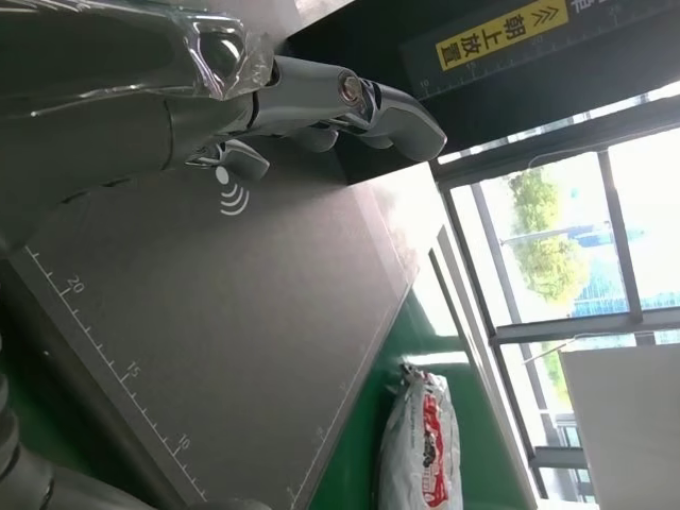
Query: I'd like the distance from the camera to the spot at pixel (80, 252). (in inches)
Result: 8.0 inches
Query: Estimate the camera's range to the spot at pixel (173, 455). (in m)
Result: 0.226 metres
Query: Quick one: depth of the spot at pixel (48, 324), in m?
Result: 0.186 metres
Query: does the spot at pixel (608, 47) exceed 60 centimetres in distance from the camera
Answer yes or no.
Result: no
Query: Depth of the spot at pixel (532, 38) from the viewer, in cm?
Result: 33.7 centimetres
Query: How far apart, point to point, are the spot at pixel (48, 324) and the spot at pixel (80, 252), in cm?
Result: 3.6 centimetres
